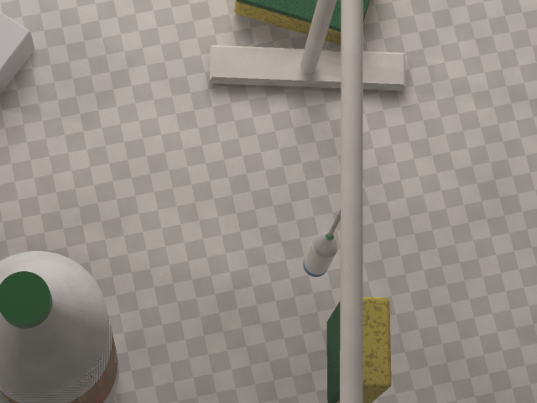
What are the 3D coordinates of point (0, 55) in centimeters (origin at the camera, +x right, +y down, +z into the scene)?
(-21.0, -11.4, 111.6)

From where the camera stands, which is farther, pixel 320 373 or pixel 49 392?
pixel 320 373

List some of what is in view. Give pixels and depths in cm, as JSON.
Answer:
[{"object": "bottle", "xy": [54, 332], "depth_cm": 83.0}]

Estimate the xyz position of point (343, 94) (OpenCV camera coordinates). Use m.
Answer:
(0.045, -0.064, 0.858)

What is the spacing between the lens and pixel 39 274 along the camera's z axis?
837 mm

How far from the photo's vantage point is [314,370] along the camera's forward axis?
3.652ft

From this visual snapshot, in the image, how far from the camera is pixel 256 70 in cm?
115.9

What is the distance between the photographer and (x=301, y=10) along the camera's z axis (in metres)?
1.15

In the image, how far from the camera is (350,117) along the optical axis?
85.2 cm

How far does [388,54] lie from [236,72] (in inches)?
4.98

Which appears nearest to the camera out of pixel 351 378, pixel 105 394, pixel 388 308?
pixel 351 378

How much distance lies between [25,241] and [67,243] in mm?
33

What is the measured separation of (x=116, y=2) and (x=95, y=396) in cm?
35.3

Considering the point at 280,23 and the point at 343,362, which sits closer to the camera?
the point at 343,362

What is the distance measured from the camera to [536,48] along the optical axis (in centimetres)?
119.4

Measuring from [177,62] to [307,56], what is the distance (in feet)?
0.37

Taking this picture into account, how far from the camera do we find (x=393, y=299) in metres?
1.13

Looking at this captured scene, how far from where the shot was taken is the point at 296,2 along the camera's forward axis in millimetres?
1153
